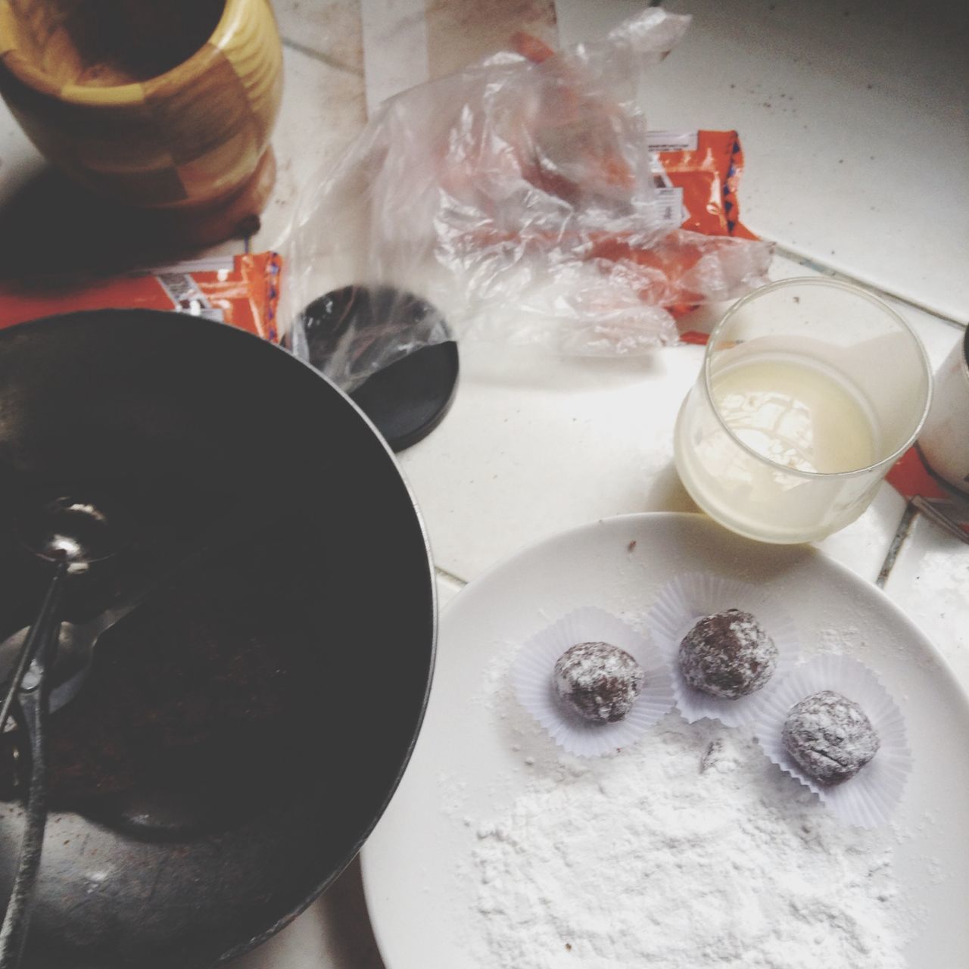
[request] What depth does the camera see the spot at pixel (344, 811) at? Round it. Use a full sentence.
[reply] In this image, the depth of the spot at pixel (344, 811) is roughly 43 centimeters.
[request] Depth of the white paper cupcake liner seen at (882, 715) from the viewer? Round it. Use a full sentence.
[reply] The distance from the camera to the white paper cupcake liner seen at (882, 715) is 47 centimeters.
[request] Find the depth of the glass of milk seen at (800, 409). Round it. Use a full sentence.
[reply] Measured from the camera, the glass of milk seen at (800, 409) is 50 centimeters away.
